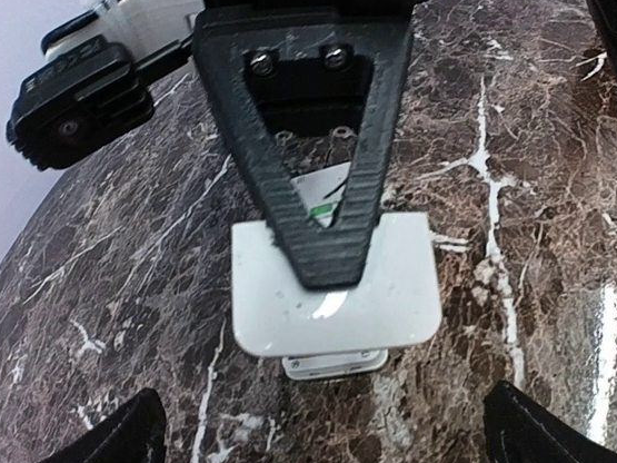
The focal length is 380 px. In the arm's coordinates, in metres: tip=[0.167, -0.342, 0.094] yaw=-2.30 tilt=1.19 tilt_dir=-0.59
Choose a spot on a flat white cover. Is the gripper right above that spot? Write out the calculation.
Flat white cover: at (399, 286)
Where the gripper would land: (387, 446)
Offset right in the picture ≈ 0.025 m
Offset up in the picture ≈ 0.026 m
Picture right, in the arm's axes = (cos(yaw), sin(yaw)) = (cos(-2.30), sin(-2.30)) = (-0.666, -0.746)
Picture up, in the arm's axes = (-sin(yaw), cos(yaw)) = (0.746, -0.666)
Move = offset right × picture right + offset up × picture up = 0.025 × (-0.666, -0.746) + 0.026 × (0.746, -0.666) = (0.003, -0.036) m
Goal = tip + move = (0.167, -0.342) + (0.003, -0.036) = (0.170, -0.378) m
Length of the move = √(0.003² + (-0.036)²) = 0.036 m
Lined up (within 0.02 m)? 0.036 ≥ 0.02, so no
